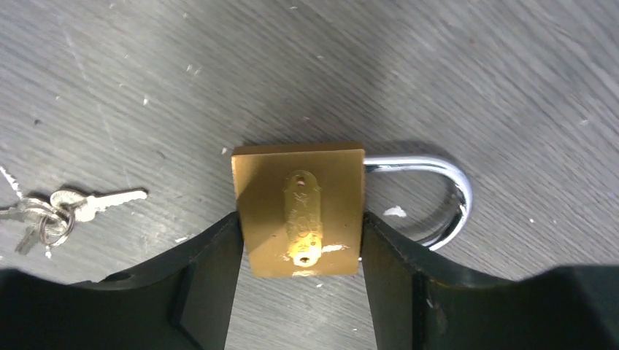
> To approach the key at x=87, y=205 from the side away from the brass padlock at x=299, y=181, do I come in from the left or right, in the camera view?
left
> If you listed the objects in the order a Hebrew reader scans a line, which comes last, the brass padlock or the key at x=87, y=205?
the key
